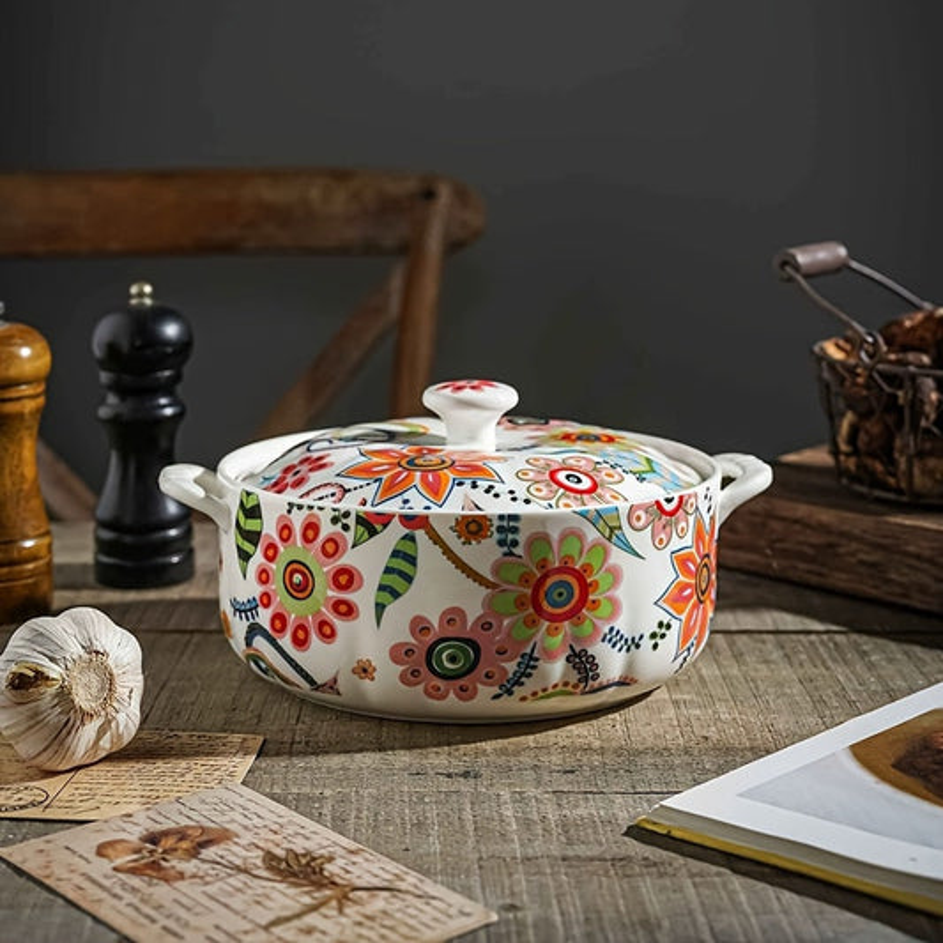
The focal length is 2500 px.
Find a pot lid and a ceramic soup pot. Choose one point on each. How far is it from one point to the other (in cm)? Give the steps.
Pot lid: at (473, 459), depth ≈ 110.3 cm
Ceramic soup pot: at (469, 556), depth ≈ 105.9 cm
Gap across the image ≈ 4.1 cm
Depth gap = 110.3 - 105.9 = 4.4 cm
Straight-line distance = √(gap across the image² + depth gap²) = √(4.1² + 4.4²) = 6.0 cm
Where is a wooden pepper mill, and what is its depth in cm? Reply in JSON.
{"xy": [142, 444], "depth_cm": 134.3}
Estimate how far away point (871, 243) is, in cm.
195.1
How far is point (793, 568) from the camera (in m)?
1.355
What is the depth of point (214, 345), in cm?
196.7
